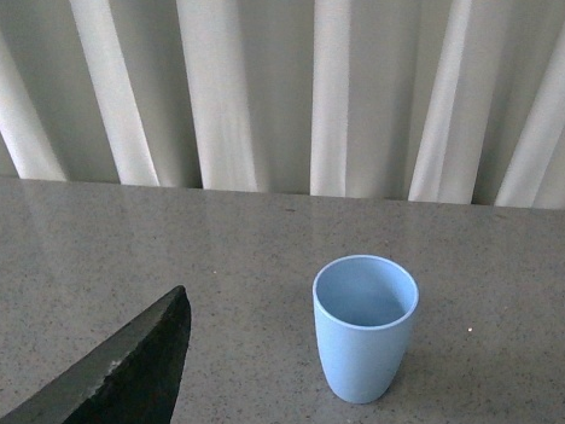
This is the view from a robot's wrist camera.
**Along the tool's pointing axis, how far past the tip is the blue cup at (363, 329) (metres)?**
Projected onto the approach axis, the distance from the fingertips to the blue cup at (363, 329) comes to 0.158 metres.

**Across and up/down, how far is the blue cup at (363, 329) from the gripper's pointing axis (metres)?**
The sideways and vertical offset from the gripper's axis to the blue cup at (363, 329) is 0.007 metres to the right and 0.164 metres down.

